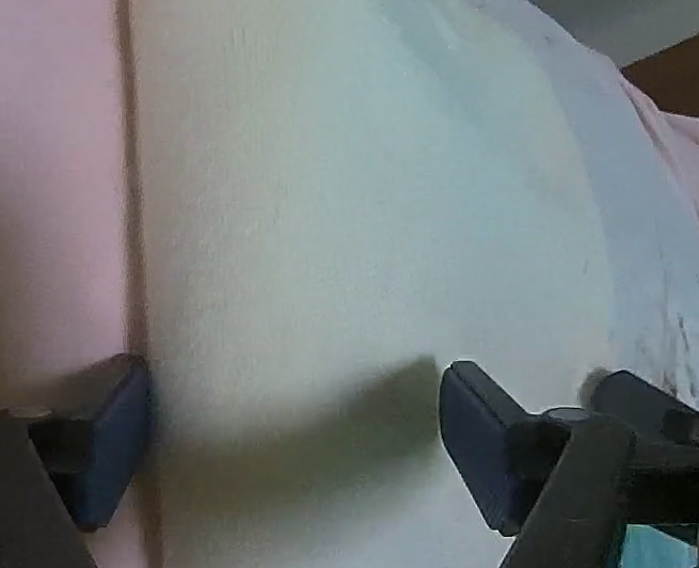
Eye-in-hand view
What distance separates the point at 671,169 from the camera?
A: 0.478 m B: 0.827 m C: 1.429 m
B
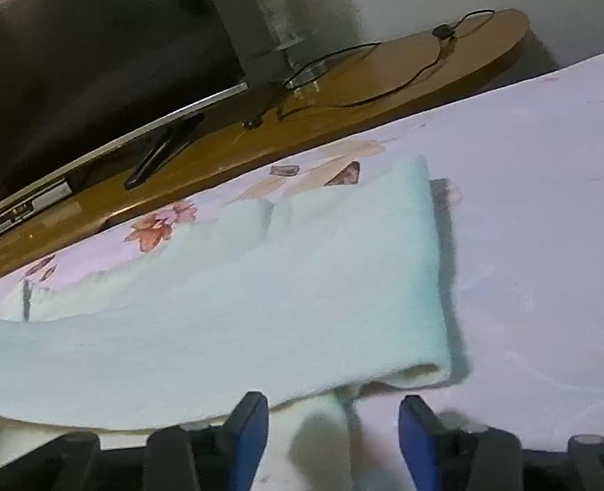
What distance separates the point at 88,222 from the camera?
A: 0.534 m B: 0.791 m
B
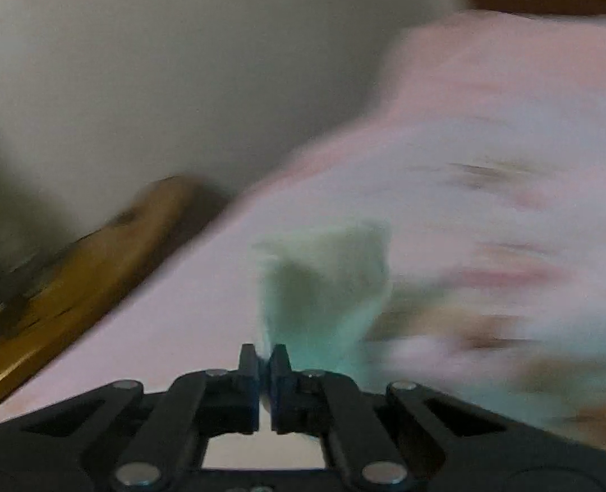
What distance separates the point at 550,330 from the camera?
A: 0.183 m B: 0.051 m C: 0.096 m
A
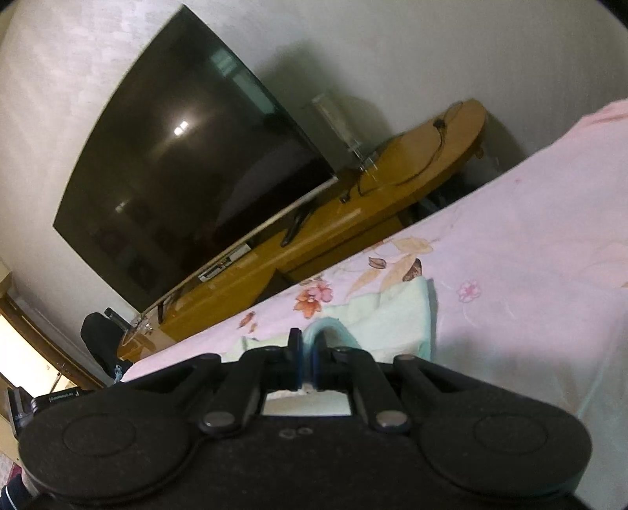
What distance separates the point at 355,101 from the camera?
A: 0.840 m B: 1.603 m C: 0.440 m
A
